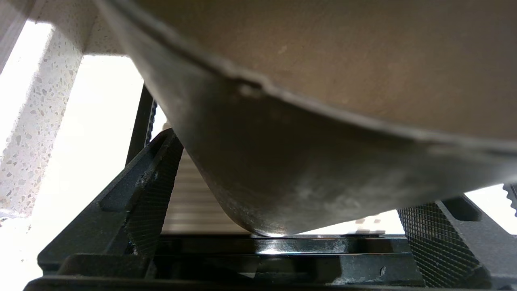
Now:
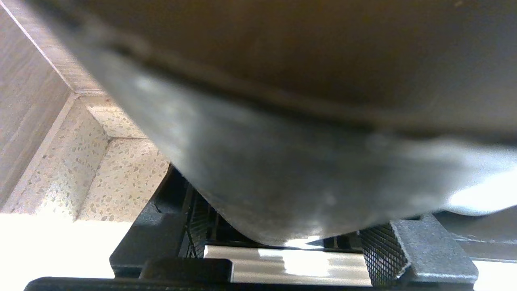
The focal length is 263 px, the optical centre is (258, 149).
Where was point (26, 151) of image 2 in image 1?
out of view
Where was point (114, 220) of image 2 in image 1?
[109, 54]
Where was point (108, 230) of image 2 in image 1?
[105, 61]
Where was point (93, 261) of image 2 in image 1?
[96, 80]
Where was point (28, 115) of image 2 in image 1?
out of view
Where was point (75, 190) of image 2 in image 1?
[73, 25]
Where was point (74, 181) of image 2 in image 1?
[71, 17]
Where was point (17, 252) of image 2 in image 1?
[38, 47]
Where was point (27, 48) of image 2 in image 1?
out of view
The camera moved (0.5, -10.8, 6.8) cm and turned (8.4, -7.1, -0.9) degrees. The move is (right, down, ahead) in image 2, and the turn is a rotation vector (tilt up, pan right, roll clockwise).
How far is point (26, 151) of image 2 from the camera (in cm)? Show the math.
In image 1: out of view, so can't triangulate
Depth by eye: about 17.2 cm
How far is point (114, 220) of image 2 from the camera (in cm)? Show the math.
In image 1: (109, 54)
Lens distortion: small
Corrected for the turn = (109, 54) rotated by (-8.4, 7.1, 0.9) degrees = (155, 98)
Shift in y = 98 - 220 = -122 px
Pixels from centre = 98 - 149 = -51 px
Depth = (focal length * move down - pixels from centre * move ahead) / shift = (263 * (-10.8) - (-51) * 6.8) / (-122) = (-2840.4 - (-346.8)) / (-122) = -2493.6 / (-122) = 20.4 cm
